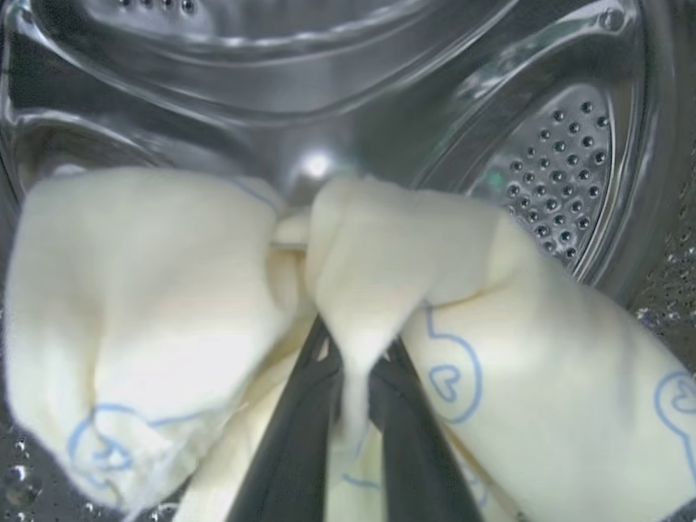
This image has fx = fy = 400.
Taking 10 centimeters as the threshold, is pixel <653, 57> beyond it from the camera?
yes
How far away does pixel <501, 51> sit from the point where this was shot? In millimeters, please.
259 millimeters
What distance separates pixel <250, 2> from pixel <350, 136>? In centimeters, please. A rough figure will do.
11 centimeters
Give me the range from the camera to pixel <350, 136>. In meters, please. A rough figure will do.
0.28 meters
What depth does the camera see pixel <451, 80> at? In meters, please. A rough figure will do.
0.26 meters
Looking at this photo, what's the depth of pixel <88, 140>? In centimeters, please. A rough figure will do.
28 centimeters
